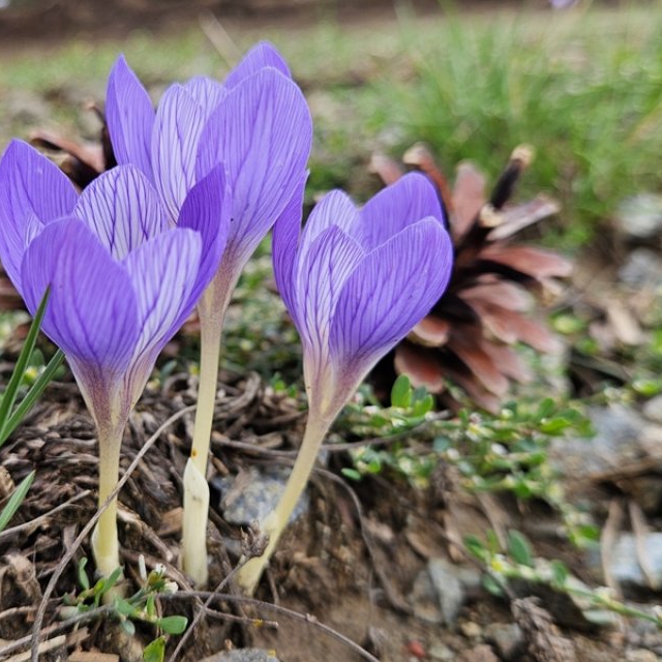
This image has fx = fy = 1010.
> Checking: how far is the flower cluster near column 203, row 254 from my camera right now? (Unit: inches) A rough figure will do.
6 inches from the camera.
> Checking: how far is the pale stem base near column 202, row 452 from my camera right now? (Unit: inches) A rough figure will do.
8 inches from the camera.
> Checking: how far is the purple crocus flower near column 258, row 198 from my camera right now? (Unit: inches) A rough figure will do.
7 inches from the camera.
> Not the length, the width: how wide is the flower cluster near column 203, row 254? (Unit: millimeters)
roughly 92 millimeters
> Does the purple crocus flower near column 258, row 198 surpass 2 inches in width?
no
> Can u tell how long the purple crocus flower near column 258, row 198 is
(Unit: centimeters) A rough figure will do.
That's around 10 centimeters.
